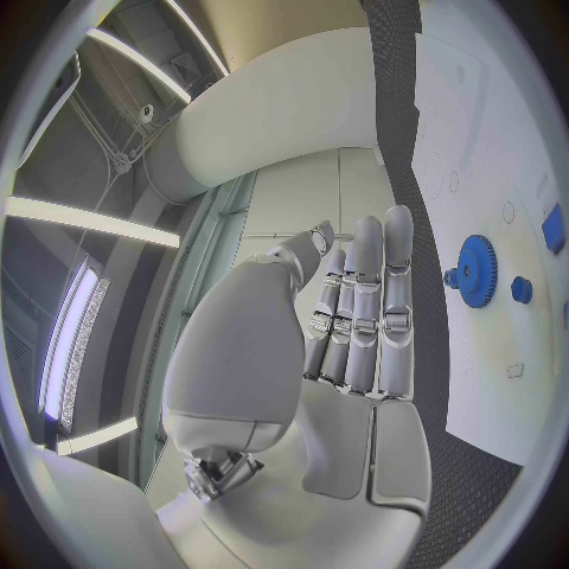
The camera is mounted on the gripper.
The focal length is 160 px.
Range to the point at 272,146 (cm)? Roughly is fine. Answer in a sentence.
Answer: From the viewpoint of this photo, the point at 272,146 is 110 cm away.
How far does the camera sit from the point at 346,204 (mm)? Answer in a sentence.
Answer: The estimated depth of the point at 346,204 from the camera is 1205 mm.
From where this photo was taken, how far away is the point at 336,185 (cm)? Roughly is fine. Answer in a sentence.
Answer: Measured from the camera, the point at 336,185 is 129 cm away.
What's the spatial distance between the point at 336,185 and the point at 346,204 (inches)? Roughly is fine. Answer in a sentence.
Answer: Measured point to point, the point at 336,185 and the point at 346,204 are 8 in apart.
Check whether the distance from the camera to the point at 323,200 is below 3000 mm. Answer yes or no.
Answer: Yes.
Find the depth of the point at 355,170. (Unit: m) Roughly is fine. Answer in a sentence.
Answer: From where the picture was taken, the point at 355,170 is about 1.28 m away.
